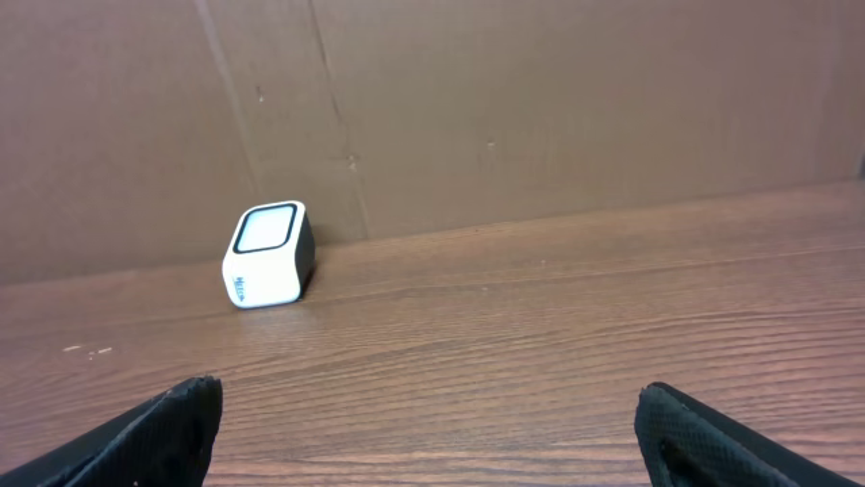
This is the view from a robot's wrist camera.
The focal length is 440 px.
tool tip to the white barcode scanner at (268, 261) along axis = 37.6 cm
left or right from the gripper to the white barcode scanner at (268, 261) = left
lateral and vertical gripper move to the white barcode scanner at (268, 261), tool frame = left 18.7 cm; down 15.9 cm
